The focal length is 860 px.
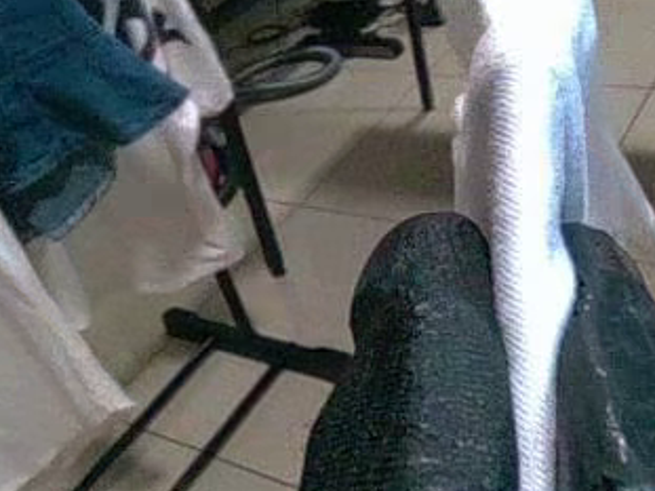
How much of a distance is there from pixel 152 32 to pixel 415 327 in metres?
0.970

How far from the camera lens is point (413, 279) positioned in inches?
2.83

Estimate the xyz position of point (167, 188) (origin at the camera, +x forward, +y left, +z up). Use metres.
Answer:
(1.093, 0.196, 0.072)

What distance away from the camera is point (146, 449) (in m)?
1.280

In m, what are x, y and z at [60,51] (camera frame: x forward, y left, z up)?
(0.865, 0.261, 0.192)

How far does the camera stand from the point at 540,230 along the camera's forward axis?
79 millimetres

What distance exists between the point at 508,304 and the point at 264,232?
1.394m

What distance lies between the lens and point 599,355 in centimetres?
6.7

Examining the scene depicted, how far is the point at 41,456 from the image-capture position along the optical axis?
3.249 ft

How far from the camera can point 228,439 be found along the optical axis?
124.8 centimetres

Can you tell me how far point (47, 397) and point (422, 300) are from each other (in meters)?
0.953

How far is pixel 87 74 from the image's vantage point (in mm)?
873

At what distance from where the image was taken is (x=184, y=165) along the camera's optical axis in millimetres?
1072

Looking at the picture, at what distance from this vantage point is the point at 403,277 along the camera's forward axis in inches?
2.87

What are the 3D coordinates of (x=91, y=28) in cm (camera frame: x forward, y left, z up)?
(86.6, 23.2, 21.6)
